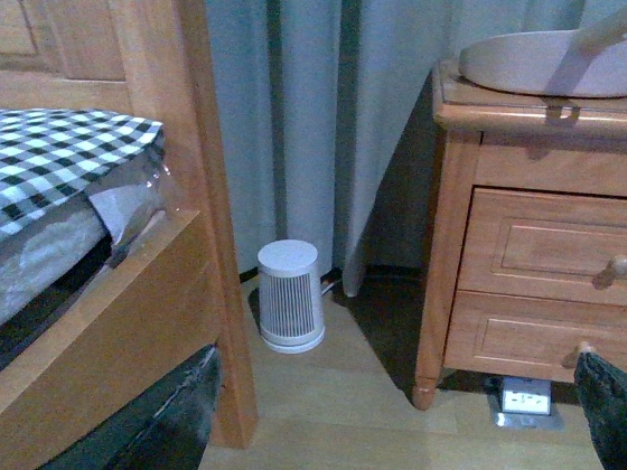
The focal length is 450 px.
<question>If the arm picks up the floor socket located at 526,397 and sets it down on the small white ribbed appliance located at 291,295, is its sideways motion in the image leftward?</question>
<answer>Yes</answer>
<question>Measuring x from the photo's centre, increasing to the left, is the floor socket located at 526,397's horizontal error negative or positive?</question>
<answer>Negative</answer>
